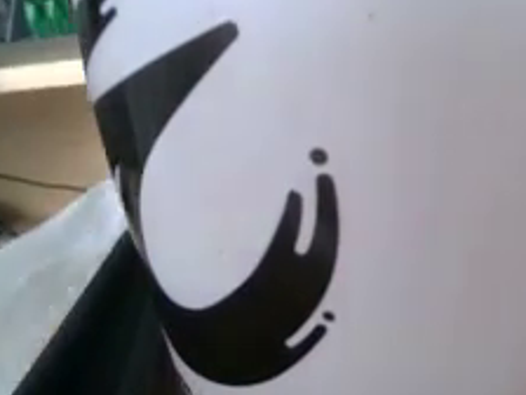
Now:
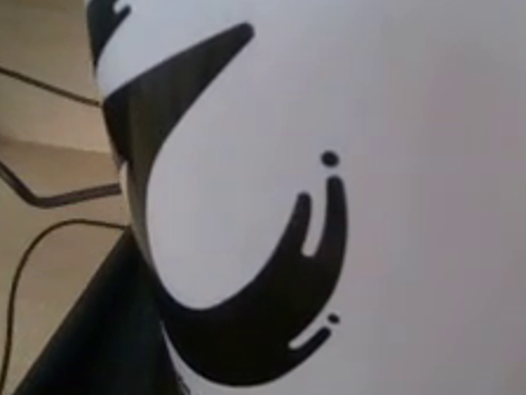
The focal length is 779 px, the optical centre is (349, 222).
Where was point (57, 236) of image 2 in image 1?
hidden
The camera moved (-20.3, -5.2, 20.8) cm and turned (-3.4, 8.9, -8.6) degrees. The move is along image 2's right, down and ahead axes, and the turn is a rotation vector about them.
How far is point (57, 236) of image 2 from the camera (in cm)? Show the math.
Same point in image 1: hidden, so can't triangulate
Estimated depth ≈ 41.1 cm
